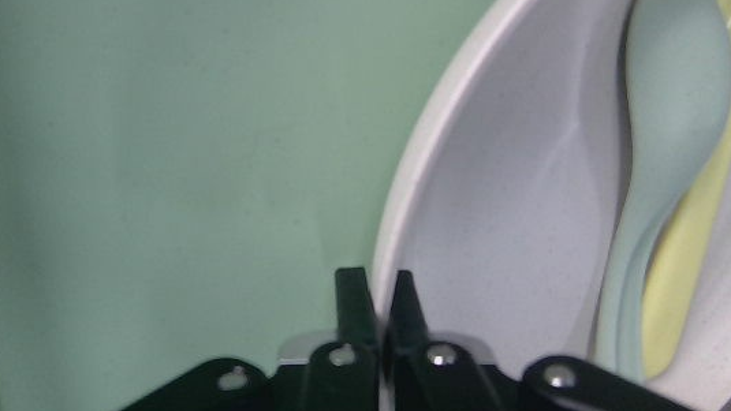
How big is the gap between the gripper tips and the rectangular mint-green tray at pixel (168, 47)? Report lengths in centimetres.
The Euclidean distance from the gripper fingertips to the rectangular mint-green tray at pixel (168, 47) is 8.0 centimetres.
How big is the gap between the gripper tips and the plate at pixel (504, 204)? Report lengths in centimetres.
The Euclidean distance from the gripper fingertips to the plate at pixel (504, 204) is 5.4 centimetres.
